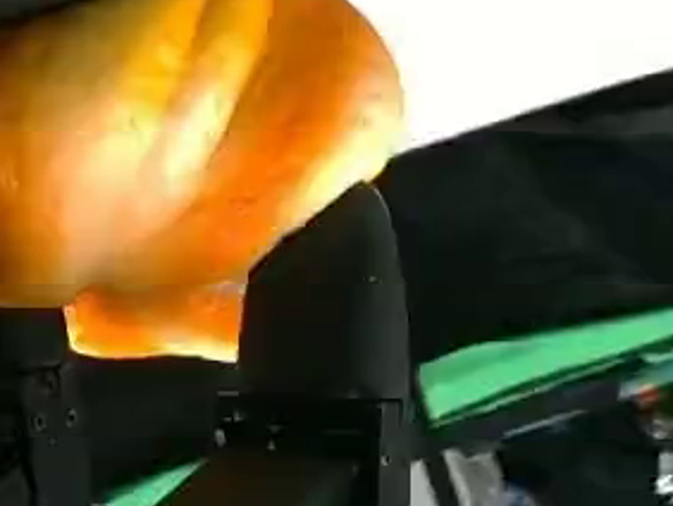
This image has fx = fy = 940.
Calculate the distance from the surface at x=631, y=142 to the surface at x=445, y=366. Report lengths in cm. 30.7cm
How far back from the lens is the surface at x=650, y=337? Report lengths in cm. 104.3cm
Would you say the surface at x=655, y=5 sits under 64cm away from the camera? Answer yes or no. yes
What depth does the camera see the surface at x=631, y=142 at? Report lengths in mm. 976mm
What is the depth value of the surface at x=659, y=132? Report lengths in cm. 98.4cm
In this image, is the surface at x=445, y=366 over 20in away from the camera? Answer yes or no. yes
